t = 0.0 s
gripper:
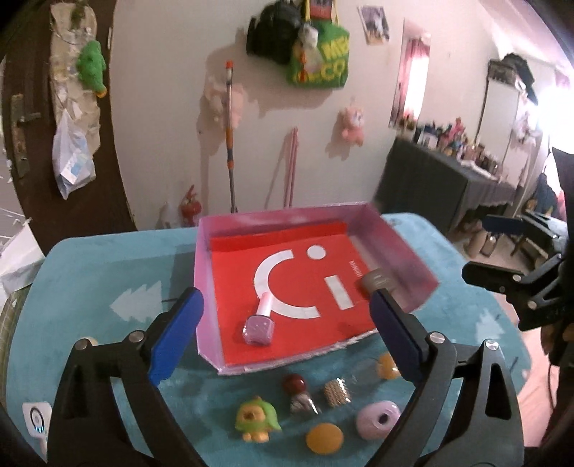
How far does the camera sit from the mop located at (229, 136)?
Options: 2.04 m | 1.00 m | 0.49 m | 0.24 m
1.00 m
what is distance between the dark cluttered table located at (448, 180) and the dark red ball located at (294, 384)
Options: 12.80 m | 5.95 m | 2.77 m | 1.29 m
1.29 m
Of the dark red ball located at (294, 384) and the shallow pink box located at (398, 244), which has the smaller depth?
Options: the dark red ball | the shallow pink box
the dark red ball
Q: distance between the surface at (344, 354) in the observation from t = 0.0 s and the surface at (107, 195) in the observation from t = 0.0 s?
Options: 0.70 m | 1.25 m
1.25 m
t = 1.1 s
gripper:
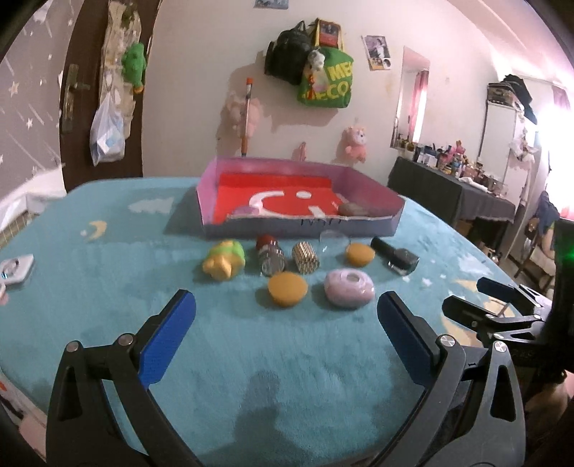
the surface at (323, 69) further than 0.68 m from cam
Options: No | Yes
Yes
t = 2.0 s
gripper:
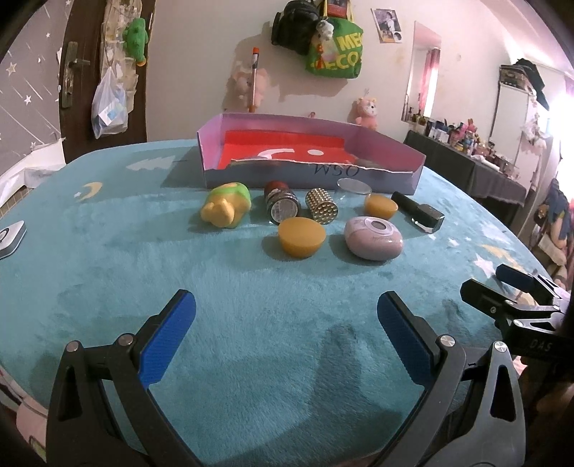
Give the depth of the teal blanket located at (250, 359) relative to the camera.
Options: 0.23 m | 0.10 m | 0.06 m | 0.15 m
0.10 m
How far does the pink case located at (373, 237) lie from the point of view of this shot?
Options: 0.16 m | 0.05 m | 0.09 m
0.16 m
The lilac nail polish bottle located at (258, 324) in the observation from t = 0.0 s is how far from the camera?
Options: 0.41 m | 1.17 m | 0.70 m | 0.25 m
0.25 m
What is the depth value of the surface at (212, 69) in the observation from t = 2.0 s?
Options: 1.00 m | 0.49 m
1.00 m
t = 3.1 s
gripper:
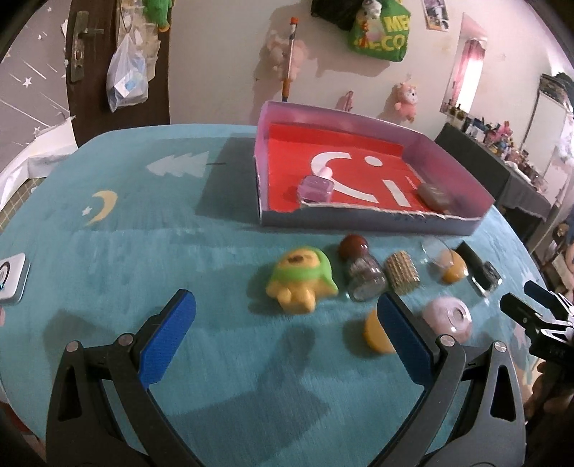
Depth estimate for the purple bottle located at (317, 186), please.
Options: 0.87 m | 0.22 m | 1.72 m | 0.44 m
0.22 m
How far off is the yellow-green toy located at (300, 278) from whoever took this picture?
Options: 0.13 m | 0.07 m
0.13 m
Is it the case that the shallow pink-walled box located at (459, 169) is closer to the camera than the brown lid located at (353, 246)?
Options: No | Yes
No
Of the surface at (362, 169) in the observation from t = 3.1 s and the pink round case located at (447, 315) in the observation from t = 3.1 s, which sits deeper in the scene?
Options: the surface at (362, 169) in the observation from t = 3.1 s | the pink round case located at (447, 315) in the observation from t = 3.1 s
the surface at (362, 169) in the observation from t = 3.1 s
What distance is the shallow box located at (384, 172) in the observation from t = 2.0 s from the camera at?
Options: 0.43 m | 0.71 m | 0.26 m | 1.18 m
0.26 m
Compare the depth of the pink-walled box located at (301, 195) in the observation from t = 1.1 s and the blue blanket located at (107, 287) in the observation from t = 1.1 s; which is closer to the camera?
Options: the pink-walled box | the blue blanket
the blue blanket
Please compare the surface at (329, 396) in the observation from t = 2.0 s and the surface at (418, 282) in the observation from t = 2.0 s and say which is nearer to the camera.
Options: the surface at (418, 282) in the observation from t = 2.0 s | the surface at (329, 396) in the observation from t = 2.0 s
the surface at (329, 396) in the observation from t = 2.0 s
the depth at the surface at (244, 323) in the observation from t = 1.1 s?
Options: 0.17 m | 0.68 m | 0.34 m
0.17 m
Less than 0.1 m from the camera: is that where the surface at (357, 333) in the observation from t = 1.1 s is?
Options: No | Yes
No
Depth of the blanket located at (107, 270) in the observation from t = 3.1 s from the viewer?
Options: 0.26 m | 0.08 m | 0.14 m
0.14 m
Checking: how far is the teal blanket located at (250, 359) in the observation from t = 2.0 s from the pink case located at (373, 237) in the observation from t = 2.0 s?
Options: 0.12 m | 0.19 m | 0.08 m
0.12 m
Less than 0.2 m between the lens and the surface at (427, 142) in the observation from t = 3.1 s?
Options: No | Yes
No
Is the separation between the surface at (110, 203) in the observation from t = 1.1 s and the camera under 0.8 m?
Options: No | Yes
Yes
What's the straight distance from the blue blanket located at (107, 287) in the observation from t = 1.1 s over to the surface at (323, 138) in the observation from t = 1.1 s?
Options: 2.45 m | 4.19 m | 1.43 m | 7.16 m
1.43 m
